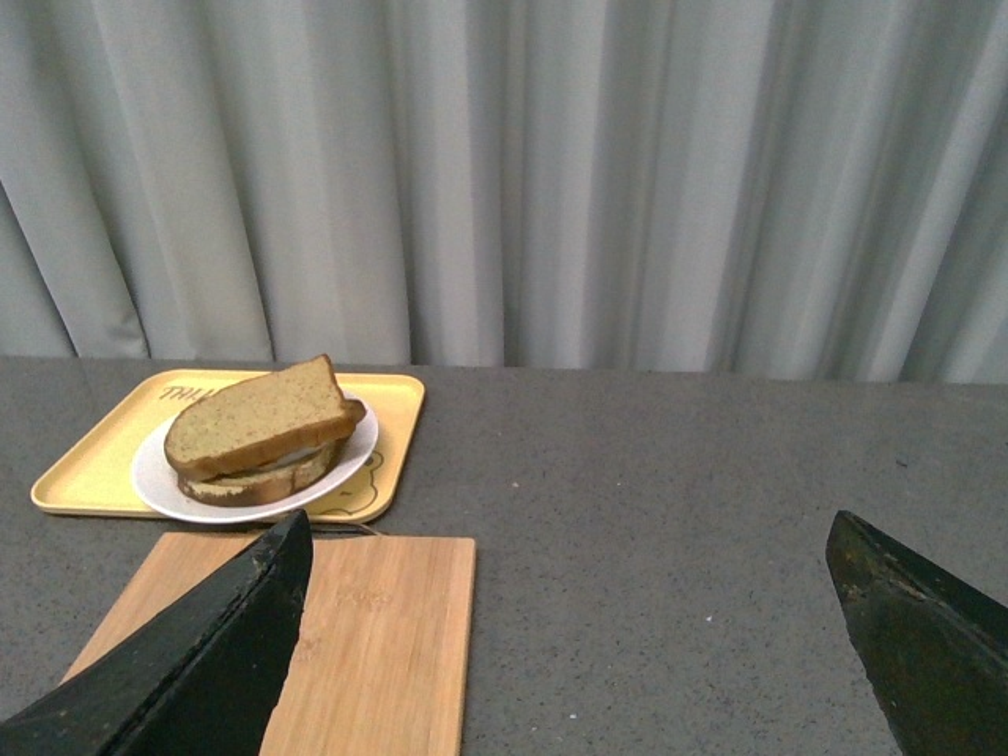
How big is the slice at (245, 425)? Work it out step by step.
True size ≈ 14.4 cm
Endpoints: (166, 452), (342, 393)
Size in pixels = sqrt((342 - 166)^2 + (452 - 393)^2) = 186 px
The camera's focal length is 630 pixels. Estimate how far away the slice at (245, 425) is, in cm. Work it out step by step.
Distance = focal length * true size / size in pixels = 630 * 14.4 / 186 = 48.8 cm
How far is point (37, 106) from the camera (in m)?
0.60
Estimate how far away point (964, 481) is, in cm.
55.1
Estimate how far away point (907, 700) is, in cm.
8.3
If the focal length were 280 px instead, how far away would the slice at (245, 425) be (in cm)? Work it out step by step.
Distance = focal length * true size / size in pixels = 280 * 14.4 / 186 = 21.7 cm
